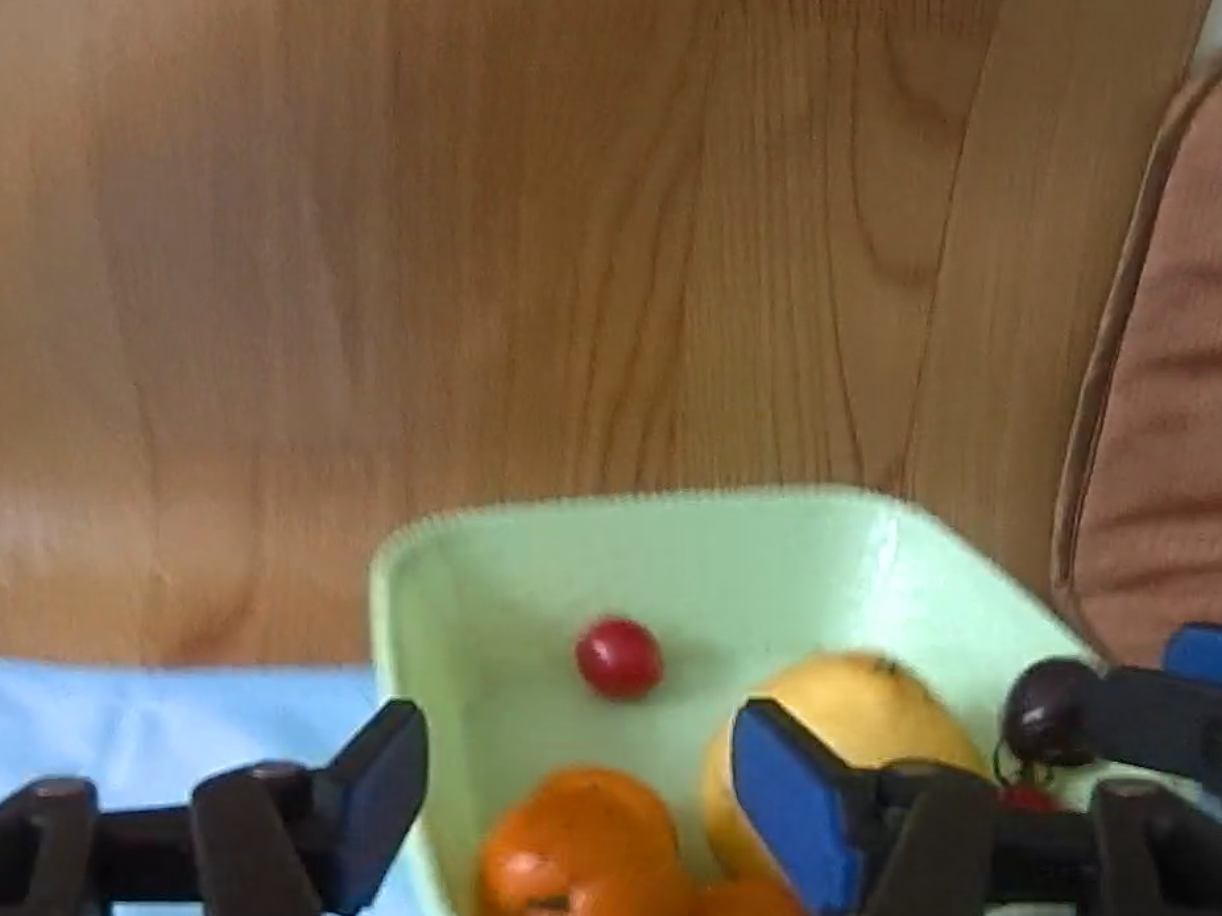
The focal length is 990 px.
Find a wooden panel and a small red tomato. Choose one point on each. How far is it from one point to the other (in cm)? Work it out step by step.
Wooden panel: at (439, 116), depth: about 25.9 cm
Small red tomato: at (620, 657), depth: about 28.3 cm
Gap across the image: about 16.1 cm
Depth gap = 28.3 - 25.9 = 2.4 cm
Distance = sqrt(gap across the image^2 + depth gap^2) = sqrt(16.1^2 + 2.4^2) = 16.3 cm
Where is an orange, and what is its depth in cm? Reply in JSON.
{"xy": [584, 874], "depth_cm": 16.8}
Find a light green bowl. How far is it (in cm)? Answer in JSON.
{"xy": [465, 591], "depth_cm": 28.4}
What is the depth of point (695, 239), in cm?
29.6
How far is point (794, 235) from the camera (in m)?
0.300
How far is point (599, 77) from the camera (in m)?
0.259
